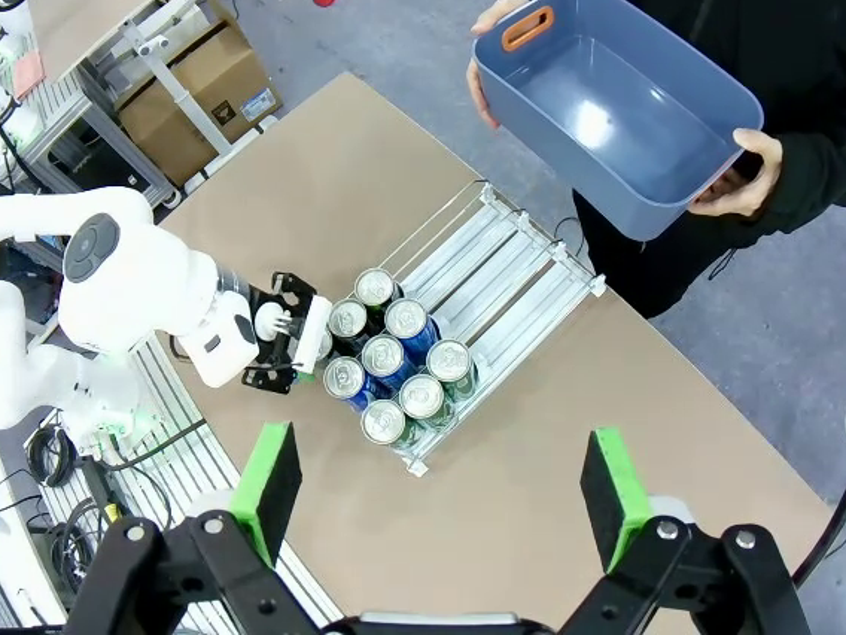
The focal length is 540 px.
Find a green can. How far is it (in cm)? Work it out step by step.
Pixel: (452, 362)
Opposite edges: (439, 380), (472, 357)
Span in the image = √((472 − 439)² + (380 − 357)²) = 40 px
Physical span ≈ 4.6 cm
Depth = focal length × physical span ÷ span in the image = 540 × 4.6 ÷ 40 = 62.1 cm
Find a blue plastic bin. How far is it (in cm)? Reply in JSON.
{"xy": [614, 99], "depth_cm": 59.5}
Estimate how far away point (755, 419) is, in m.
1.46
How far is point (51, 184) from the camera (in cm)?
153.0
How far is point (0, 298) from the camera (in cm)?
65.6
